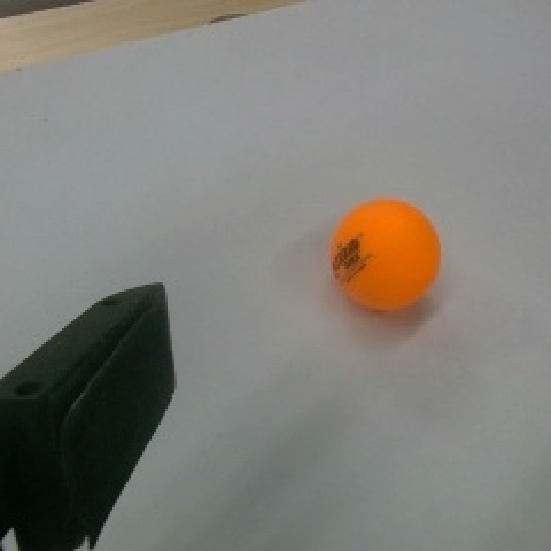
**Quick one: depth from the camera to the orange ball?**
0.163 metres

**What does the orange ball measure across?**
0.038 metres

